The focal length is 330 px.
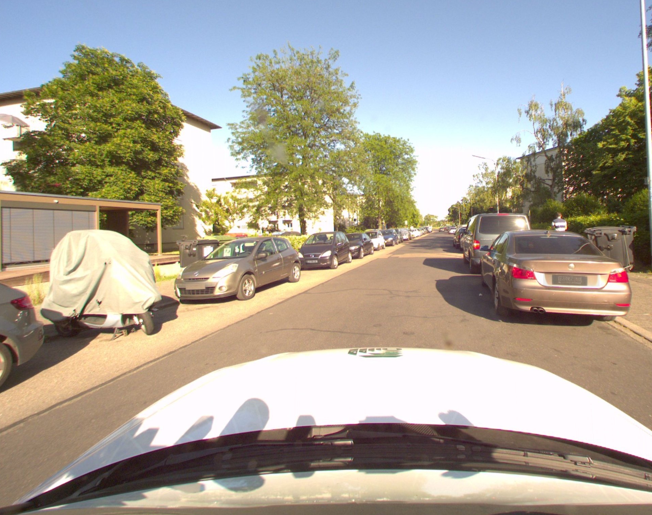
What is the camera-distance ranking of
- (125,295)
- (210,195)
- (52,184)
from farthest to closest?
1. (210,195)
2. (52,184)
3. (125,295)

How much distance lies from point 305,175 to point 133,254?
68.0 feet

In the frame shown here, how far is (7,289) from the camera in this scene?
4.16 meters

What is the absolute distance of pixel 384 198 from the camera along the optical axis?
213 ft

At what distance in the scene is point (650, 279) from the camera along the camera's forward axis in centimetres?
705

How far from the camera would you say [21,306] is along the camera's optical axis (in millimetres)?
4233

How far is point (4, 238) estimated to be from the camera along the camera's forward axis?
41.6 feet

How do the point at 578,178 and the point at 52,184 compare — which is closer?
the point at 52,184

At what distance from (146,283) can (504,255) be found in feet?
19.0

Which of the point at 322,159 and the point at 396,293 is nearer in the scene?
the point at 396,293

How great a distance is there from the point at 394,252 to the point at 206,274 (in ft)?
49.0

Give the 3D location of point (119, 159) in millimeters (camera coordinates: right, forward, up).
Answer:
(-12122, 21050, 5852)

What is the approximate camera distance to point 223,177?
68799 mm

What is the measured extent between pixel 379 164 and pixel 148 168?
4931 cm

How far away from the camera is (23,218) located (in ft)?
43.3

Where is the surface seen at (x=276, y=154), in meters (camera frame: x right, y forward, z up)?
(-3.43, 24.02, 7.42)

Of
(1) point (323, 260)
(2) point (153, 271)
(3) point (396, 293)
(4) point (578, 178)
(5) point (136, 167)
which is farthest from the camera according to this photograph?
(4) point (578, 178)

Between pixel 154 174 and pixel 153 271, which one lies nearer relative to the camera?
pixel 153 271

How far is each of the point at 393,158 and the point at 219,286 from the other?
61447 millimetres

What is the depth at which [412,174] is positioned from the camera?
67.0 meters

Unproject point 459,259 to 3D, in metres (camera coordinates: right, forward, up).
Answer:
(6.32, 14.74, -0.11)

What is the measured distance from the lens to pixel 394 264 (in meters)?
13.7

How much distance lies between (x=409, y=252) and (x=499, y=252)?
14.7 meters
